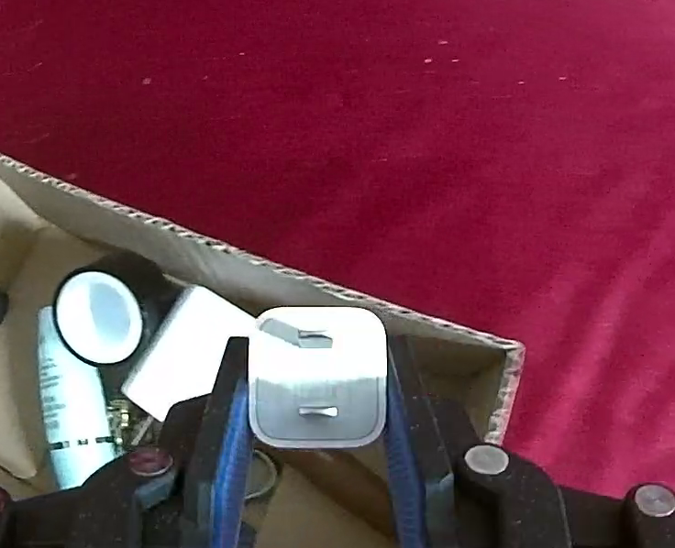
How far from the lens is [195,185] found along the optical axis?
9.54 inches

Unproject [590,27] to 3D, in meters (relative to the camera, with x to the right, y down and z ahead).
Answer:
(0.139, -0.129, 0.260)

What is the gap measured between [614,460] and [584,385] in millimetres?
36

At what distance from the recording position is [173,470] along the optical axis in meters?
0.079

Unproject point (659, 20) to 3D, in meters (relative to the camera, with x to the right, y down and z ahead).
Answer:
(0.188, -0.139, 0.261)

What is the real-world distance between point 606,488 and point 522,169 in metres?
0.144

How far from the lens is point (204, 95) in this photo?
0.255 meters

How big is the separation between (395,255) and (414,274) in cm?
1.1

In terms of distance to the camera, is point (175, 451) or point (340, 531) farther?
point (340, 531)

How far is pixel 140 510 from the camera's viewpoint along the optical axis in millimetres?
70

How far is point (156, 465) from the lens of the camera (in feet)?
0.257

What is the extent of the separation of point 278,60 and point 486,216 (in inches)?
4.94

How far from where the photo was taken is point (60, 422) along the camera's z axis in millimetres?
188

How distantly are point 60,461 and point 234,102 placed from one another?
0.579 ft

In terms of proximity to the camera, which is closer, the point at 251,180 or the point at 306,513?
the point at 306,513

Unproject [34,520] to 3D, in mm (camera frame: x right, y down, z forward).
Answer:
(-44, 38, 69)

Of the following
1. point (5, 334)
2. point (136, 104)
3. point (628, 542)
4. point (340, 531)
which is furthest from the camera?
point (136, 104)

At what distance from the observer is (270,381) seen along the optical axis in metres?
0.104

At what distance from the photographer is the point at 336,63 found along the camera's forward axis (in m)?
0.258

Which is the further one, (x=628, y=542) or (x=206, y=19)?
(x=206, y=19)

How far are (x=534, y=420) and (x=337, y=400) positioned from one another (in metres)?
0.138

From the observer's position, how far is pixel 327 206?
238 mm

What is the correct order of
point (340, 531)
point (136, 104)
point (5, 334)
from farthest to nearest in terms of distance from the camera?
point (136, 104) → point (5, 334) → point (340, 531)
